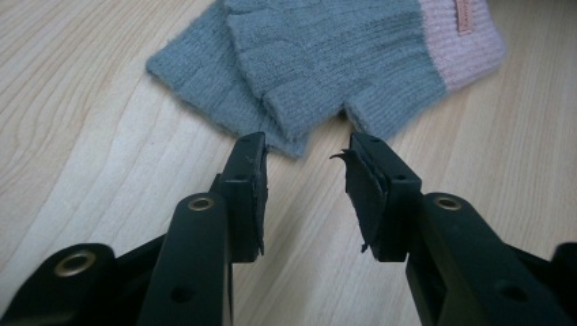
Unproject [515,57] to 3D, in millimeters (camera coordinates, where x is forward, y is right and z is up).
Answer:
(196, 153, 70)

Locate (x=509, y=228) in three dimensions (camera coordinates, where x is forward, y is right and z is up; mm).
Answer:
(150, 114, -34)

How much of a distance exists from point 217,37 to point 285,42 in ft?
0.123

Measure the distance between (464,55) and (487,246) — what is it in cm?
14.6

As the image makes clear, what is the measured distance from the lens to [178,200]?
0.133 metres

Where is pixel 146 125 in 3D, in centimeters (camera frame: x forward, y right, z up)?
(14.4, -6.9, 1.8)

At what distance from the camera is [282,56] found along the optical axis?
6.24 inches

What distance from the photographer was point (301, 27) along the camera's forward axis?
16.3 centimetres

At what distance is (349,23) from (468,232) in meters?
0.133

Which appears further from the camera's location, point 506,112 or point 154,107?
point 506,112

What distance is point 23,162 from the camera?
0.130 metres

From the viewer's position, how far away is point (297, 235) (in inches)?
5.28

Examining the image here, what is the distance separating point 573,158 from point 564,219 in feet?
0.137

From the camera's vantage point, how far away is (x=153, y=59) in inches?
5.94

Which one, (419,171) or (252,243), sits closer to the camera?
(252,243)

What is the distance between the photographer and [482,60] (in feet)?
0.561

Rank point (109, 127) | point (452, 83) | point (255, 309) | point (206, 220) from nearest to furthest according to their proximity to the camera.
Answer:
point (206, 220)
point (255, 309)
point (109, 127)
point (452, 83)

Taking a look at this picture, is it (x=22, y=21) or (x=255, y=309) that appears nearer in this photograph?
(x=255, y=309)

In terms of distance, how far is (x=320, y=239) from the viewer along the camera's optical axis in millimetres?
135

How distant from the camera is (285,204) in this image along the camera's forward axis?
0.455 feet

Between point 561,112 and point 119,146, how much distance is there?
25.7cm

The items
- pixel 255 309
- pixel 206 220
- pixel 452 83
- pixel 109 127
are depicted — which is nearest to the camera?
pixel 206 220

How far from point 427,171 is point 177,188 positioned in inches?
4.98
